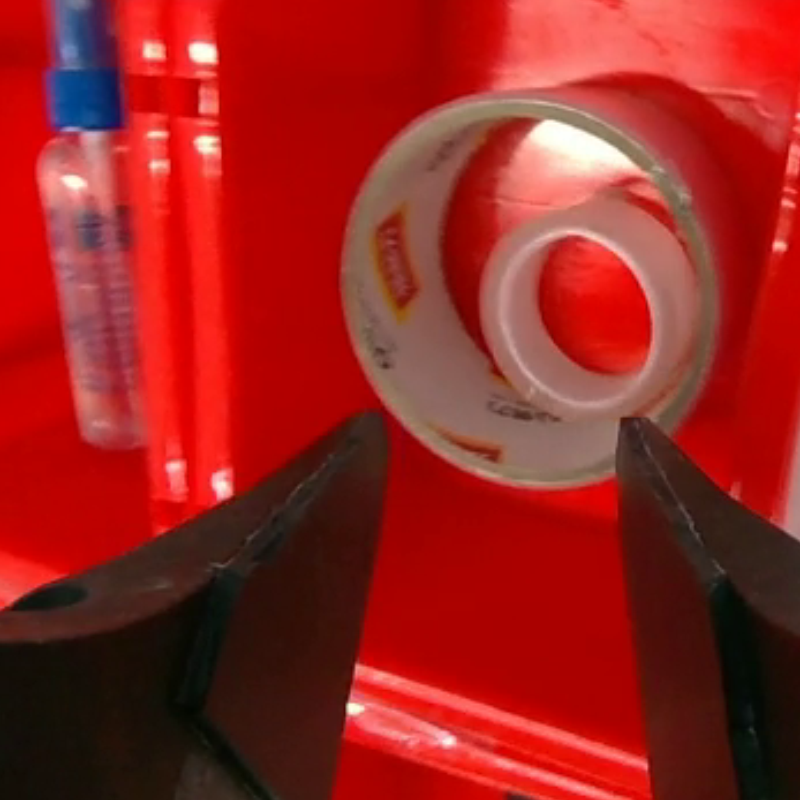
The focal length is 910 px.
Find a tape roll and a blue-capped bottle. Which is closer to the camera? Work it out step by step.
Tape roll: pixel (515, 416), depth ≈ 21.7 cm
Blue-capped bottle: pixel (84, 185), depth ≈ 24.5 cm
Comparison: 21.7 < 24.5
Closer to the camera: tape roll
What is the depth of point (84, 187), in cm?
24.5
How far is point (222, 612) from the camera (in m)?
0.076
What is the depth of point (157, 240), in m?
0.174
